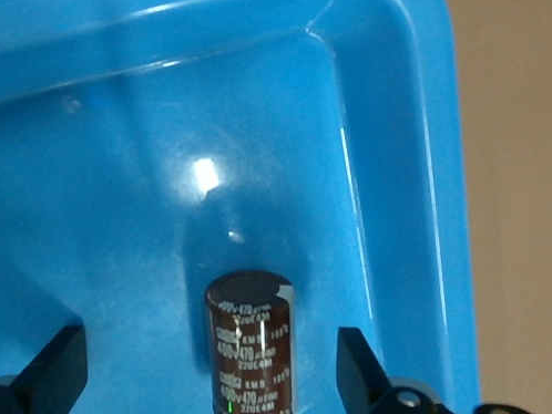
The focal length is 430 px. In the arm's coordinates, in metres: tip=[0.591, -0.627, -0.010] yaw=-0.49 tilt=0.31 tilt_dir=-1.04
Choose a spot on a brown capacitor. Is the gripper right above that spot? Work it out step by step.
Brown capacitor: at (248, 352)
Spot straight below the gripper: (212, 350)
Error right in the picture ≈ 0.005 m
Error up in the picture ≈ 0.020 m
Picture right, in the arm's axes = (cos(yaw), sin(yaw)) = (cos(-0.49), sin(-0.49)) = (0.882, -0.471)
Picture up, in the arm's axes = (-sin(yaw), cos(yaw)) = (0.471, 0.882)
Move = error right · picture right + error up · picture up = 0.005 · (0.882, -0.471) + 0.020 · (0.471, 0.882) = (0.014, 0.015) m
New position = tip + move = (0.591, -0.627) + (0.014, 0.015) = (0.605, -0.612) m
Distance to move = √(0.014² + 0.015²) = 0.021 m
Lined up (within 0.02 m)? 0.021 ≥ 0.02, so no
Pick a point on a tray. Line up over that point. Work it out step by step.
Tray: at (441, 140)
Spot straight below the gripper: (212, 350)
Error right in the picture ≈ 0.066 m
Error up in the picture ≈ 0.082 m
Picture right, in the arm's axes = (cos(yaw), sin(yaw)) = (cos(-0.49), sin(-0.49)) = (0.882, -0.471)
Picture up, in the arm's axes = (-sin(yaw), cos(yaw)) = (0.471, 0.882)
Move = error right · picture right + error up · picture up = 0.066 · (0.882, -0.471) + 0.082 · (0.471, 0.882) = (0.097, 0.041) m
New position = tip + move = (0.591, -0.627) + (0.097, 0.041) = (0.688, -0.586) m
Distance to move = √(0.097² + 0.041²) = 0.105 m
Already lined up (within 0.02 m)? 0.105 ≥ 0.02, so no
